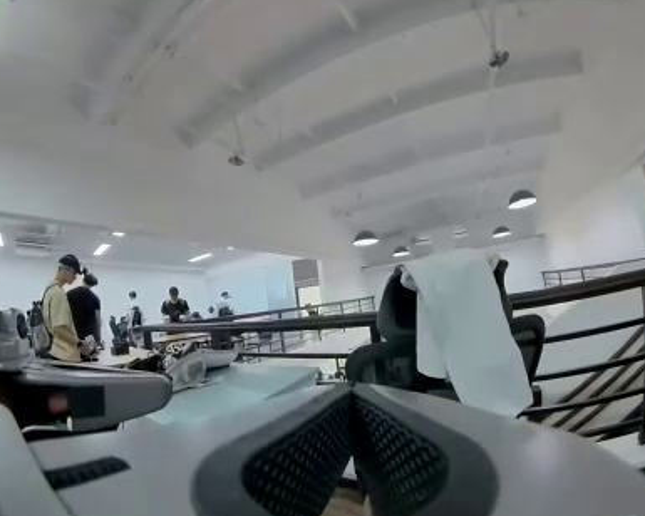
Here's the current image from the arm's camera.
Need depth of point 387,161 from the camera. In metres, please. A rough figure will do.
4.97 m
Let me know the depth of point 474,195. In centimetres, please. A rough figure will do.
568 cm
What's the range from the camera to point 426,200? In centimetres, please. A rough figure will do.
600 cm
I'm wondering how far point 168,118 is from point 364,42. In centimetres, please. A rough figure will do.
277 cm
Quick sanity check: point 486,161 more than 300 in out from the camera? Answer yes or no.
No
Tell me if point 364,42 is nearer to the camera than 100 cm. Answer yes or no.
No
